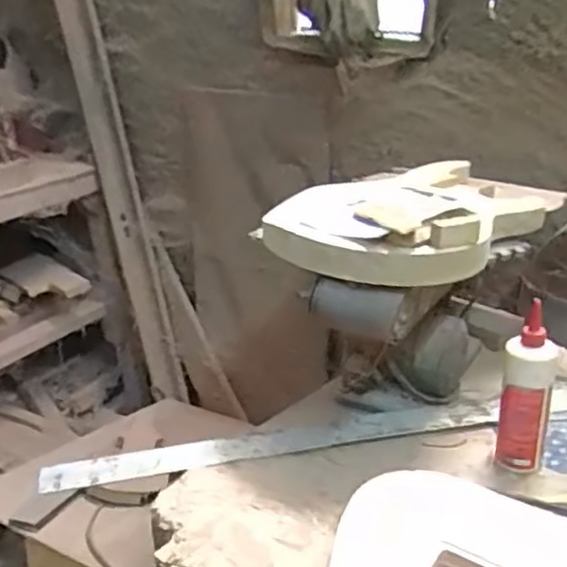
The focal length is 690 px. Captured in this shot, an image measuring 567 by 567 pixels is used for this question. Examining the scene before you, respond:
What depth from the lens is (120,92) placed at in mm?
1691

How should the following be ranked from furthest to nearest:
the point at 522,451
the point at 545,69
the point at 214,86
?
the point at 214,86, the point at 545,69, the point at 522,451

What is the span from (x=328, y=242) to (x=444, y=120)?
0.657 meters

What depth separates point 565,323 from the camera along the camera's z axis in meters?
1.171

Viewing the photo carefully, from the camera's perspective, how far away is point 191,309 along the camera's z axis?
6.183 ft

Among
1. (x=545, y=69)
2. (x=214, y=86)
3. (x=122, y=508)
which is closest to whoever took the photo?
(x=545, y=69)

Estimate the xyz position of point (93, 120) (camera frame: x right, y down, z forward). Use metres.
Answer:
(-0.441, -0.376, 1.691)

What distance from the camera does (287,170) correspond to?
162.5cm

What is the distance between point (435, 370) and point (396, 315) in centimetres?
23.2

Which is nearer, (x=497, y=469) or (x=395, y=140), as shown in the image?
(x=497, y=469)

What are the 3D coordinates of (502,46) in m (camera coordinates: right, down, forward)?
(0.402, -0.432, 1.278)

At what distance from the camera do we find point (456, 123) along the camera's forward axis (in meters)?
1.382

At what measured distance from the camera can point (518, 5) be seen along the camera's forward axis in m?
1.300

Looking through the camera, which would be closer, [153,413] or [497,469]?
[497,469]

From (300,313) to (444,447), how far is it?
815 mm

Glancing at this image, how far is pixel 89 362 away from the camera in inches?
81.00

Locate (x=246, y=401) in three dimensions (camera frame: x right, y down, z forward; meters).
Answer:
(-0.099, 0.322, 1.867)

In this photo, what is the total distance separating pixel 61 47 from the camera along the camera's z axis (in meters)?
1.635

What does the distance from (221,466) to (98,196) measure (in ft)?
3.384

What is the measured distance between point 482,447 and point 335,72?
0.819 metres

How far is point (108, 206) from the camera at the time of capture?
1.798m

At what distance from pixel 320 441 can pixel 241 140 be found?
2.905 ft

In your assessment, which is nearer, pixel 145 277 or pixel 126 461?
pixel 126 461
